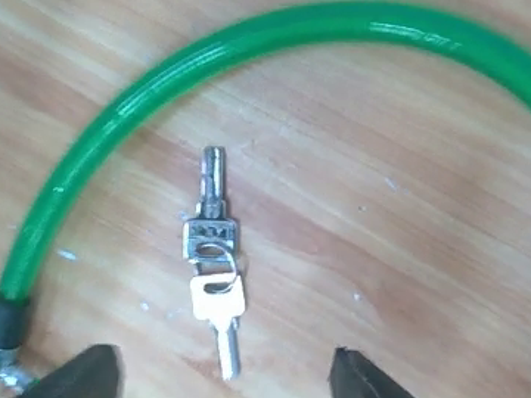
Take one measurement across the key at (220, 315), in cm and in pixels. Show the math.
Real size ≈ 4.1 cm
Opposite edges: (215, 274), (229, 379)
Size in the image = √((229 − 215)² + (379 − 274)²) = 106 px
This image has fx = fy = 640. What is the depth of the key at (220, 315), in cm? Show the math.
Depth = focal length × real size / size in the image = 640 × 4.1 / 106 = 24.8 cm
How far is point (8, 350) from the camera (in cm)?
25.3
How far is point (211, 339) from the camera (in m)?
0.24
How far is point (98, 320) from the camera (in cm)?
25.5
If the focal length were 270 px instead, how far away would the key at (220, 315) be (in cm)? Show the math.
Depth = focal length × real size / size in the image = 270 × 4.1 / 106 = 10.4 cm
